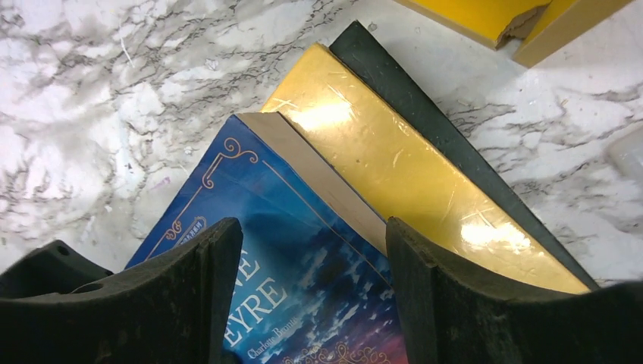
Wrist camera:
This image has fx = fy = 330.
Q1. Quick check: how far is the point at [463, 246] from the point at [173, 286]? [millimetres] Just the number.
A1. 130

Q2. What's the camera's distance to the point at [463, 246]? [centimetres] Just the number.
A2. 15.9

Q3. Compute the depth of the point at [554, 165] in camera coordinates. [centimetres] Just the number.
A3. 19.3

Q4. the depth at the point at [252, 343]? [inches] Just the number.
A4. 6.7

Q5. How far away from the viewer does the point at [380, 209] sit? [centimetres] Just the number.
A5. 16.8

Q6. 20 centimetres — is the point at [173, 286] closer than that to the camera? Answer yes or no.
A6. yes

